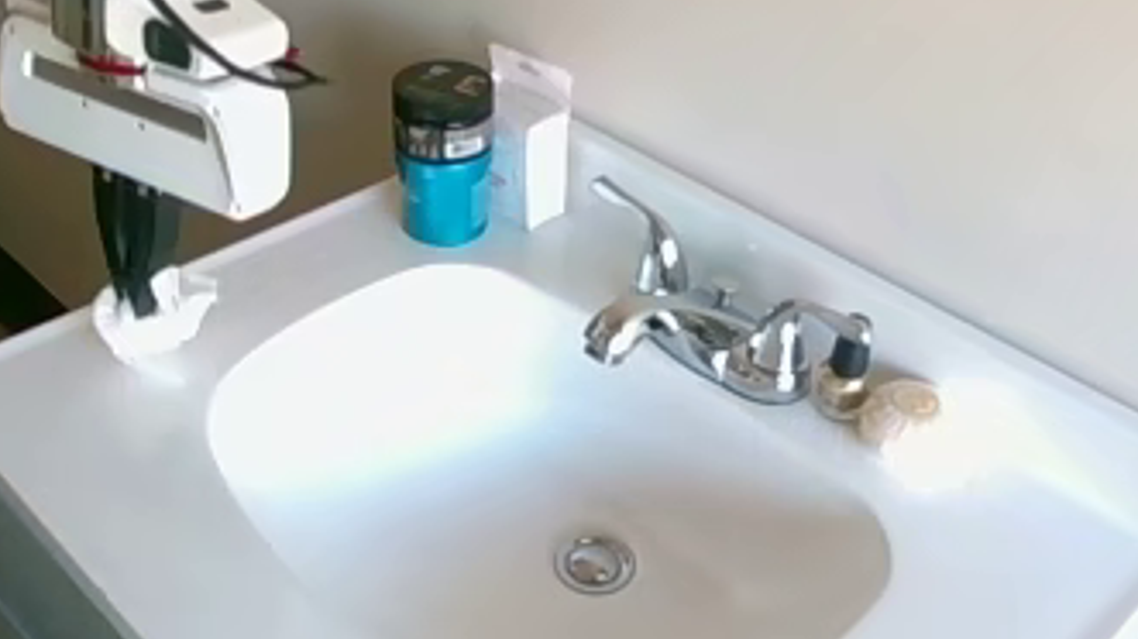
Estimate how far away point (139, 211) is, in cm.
77.4
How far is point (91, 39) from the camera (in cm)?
70.3
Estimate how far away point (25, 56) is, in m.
0.774
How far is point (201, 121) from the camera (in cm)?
71.6
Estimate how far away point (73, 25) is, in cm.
70.3
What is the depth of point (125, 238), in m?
0.794
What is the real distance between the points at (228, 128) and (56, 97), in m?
0.141
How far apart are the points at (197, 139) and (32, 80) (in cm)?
13.2
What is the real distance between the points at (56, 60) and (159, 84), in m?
0.098
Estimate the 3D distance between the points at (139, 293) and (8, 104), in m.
0.136
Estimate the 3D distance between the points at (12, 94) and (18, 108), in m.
0.009
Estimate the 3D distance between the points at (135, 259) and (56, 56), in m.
0.124
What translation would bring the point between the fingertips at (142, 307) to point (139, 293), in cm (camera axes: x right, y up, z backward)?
0.4, 0.9, 2.0
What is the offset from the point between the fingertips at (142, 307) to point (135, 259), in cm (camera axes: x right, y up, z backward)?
0.5, 2.9, 2.9
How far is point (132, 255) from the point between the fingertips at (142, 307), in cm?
4.3
